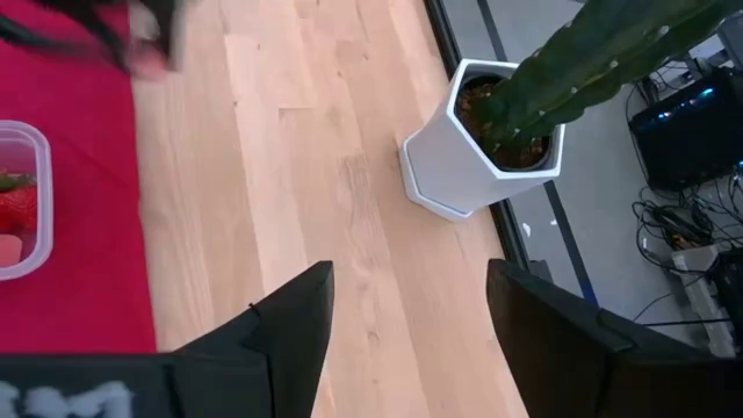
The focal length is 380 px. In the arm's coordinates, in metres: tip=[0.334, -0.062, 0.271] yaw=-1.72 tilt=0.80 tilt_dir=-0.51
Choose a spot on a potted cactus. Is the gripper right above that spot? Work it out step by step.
Potted cactus: pixel (483, 152)
Where the gripper would land: (282, 332)
Offset right in the picture ≈ 0.161 m
Offset up in the picture ≈ 0.163 m
Picture right, in the arm's axes = (cos(yaw), sin(yaw)) = (cos(-1.72), sin(-1.72)) = (-0.149, -0.989)
Picture up, in the arm's axes = (-sin(yaw), cos(yaw)) = (0.989, -0.149)
Move = offset right * picture right + offset up * picture up = 0.161 * (-0.149, -0.989) + 0.163 * (0.989, -0.149) = (0.137, -0.184) m
New position = tip + move = (0.334, -0.062) + (0.137, -0.184) = (0.471, -0.246) m
Length of the move = sqrt(0.137^2 + (-0.184)^2) = 0.229 m
Lined up (within 0.02 m)? 0.229 >= 0.02, so no
